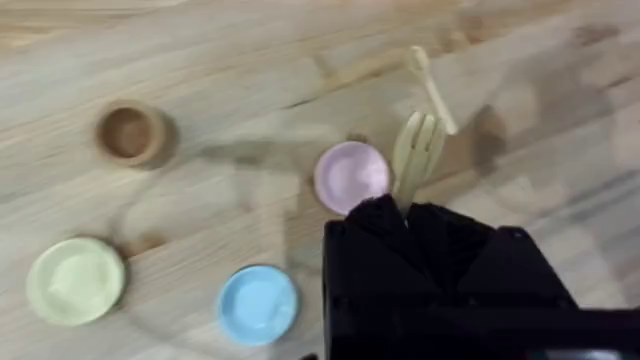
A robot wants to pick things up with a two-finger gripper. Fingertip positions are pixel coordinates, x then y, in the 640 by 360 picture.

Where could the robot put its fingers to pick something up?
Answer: [[61, 236], [103, 320]]

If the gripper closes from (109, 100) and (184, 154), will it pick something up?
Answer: Yes

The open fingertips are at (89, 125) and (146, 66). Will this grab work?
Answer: No

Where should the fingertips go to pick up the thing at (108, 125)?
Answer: [[117, 176], [159, 101]]

